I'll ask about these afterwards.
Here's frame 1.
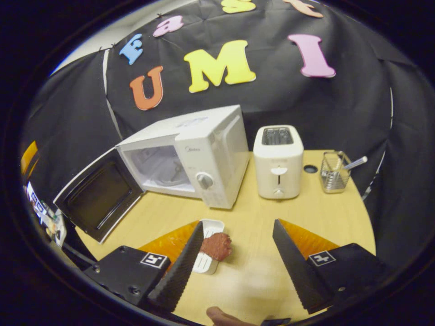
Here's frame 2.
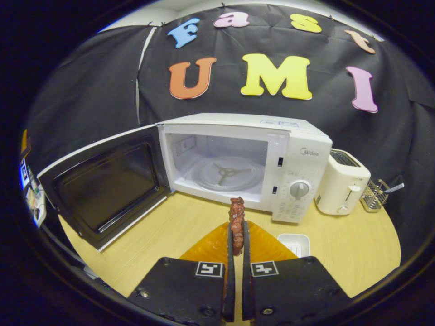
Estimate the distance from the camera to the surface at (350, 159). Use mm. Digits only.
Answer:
311
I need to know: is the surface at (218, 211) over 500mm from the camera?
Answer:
No
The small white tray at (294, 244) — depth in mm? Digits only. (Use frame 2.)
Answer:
222
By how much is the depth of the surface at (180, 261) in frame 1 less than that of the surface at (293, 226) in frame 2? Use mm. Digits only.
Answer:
223
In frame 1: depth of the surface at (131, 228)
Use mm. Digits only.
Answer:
384
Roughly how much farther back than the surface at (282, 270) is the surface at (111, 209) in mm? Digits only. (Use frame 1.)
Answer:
212
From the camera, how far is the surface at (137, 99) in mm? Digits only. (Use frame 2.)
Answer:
817
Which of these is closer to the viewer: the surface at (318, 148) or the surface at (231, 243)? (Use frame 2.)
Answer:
surface at (231, 243)
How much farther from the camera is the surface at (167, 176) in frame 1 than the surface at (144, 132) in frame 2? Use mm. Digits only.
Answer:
237
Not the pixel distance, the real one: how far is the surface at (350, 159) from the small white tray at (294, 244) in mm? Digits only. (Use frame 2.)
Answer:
341
